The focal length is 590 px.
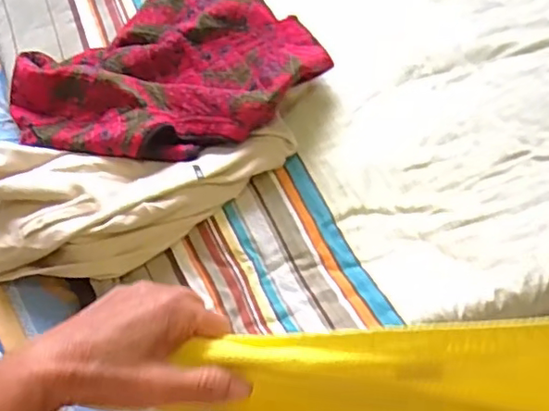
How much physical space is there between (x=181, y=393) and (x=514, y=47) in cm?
109.6

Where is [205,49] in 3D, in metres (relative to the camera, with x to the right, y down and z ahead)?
(-0.129, -0.286, 1.129)

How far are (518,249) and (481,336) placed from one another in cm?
76.4

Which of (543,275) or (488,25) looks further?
(488,25)

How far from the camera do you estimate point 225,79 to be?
1.108 meters

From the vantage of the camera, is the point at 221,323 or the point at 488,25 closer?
the point at 221,323

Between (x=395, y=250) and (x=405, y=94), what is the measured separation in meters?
0.316

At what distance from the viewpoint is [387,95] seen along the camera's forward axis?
3.847ft

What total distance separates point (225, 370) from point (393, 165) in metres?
0.814

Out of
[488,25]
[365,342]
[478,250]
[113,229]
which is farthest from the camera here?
[488,25]

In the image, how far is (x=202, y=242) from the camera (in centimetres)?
103.0

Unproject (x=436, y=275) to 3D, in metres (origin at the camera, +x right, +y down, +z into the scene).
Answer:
(0.271, 0.120, 1.021)

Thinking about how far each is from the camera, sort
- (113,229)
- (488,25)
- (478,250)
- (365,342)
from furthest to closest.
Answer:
1. (488,25)
2. (478,250)
3. (113,229)
4. (365,342)

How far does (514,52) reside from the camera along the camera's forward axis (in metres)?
1.206

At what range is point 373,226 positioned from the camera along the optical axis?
1053 millimetres

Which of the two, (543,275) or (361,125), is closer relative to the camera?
(543,275)

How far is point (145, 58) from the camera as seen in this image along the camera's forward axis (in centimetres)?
110.2

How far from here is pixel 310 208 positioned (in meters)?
1.063

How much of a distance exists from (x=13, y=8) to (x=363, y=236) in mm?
835

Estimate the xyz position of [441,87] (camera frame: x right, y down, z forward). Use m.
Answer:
(0.311, -0.219, 1.183)

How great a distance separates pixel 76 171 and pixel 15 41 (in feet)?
1.225

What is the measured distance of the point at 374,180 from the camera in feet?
3.547

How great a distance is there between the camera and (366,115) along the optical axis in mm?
1149
